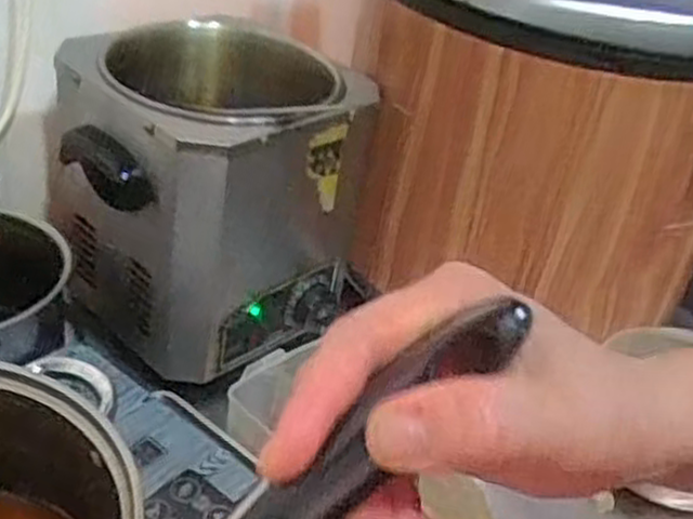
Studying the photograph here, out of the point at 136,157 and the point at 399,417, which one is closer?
the point at 399,417

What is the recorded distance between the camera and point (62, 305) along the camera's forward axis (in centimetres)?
75.8

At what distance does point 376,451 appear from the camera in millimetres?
218

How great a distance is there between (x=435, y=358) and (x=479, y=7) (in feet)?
1.444

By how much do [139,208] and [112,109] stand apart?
0.078m

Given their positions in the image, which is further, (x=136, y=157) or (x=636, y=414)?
(x=136, y=157)

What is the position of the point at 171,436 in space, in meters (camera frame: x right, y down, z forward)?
(-0.124, 0.126, 0.595)

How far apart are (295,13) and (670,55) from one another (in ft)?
1.993

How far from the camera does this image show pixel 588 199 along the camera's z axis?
0.674 m

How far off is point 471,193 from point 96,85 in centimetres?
29.9

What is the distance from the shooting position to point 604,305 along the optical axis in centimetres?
74.2

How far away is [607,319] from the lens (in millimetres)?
752

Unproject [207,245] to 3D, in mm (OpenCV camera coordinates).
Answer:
(-108, -10, 651)

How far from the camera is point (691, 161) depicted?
0.664 meters

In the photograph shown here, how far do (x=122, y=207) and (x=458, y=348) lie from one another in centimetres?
47.9

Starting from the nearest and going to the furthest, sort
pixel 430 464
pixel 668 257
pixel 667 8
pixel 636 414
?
pixel 430 464
pixel 636 414
pixel 667 8
pixel 668 257

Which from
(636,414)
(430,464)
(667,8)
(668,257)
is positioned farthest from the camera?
(668,257)

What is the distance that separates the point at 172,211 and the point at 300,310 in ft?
0.528

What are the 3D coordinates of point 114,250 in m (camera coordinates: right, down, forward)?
(-0.193, -0.008, 0.697)

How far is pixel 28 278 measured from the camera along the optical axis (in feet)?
2.427

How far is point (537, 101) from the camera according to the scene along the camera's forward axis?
23.54 inches

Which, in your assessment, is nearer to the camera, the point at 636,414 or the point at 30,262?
the point at 636,414

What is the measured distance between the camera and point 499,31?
0.620 m
